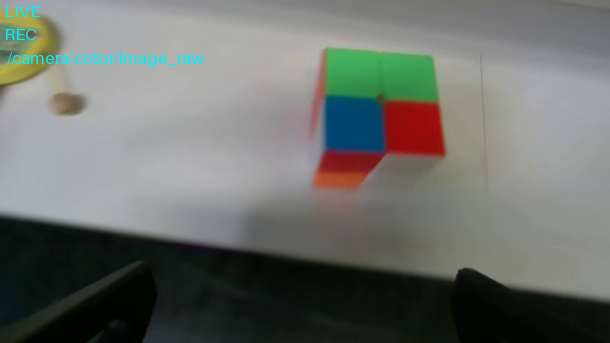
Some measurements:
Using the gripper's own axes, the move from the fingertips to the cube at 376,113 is 3 cm to the right, 3 cm up and 5 cm forward.
